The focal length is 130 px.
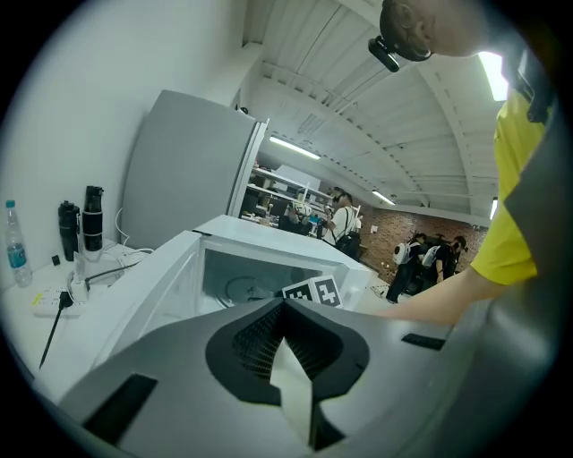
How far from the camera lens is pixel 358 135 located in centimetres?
189.5

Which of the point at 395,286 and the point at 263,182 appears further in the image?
the point at 263,182

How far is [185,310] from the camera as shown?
195mm

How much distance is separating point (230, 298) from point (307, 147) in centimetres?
373.1

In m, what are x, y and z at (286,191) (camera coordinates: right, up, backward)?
(0.013, 1.153, -4.054)

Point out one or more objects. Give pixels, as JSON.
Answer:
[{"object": "microwave", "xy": [225, 258]}]

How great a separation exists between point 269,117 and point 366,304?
4216 mm

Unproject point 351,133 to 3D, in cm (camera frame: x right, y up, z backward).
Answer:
(111.0, 161.9, -186.8)

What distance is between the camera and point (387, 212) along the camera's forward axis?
432.6 cm

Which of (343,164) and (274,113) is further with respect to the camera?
(343,164)

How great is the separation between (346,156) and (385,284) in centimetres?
371.3

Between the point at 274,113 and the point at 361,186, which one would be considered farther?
the point at 361,186

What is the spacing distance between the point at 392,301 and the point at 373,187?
353.6cm

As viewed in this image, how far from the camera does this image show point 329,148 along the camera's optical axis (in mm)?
2846

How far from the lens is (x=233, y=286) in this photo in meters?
0.421

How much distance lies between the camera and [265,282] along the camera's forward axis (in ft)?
1.660

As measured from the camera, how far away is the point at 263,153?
3380 mm

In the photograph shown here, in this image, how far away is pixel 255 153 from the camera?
56.0 cm
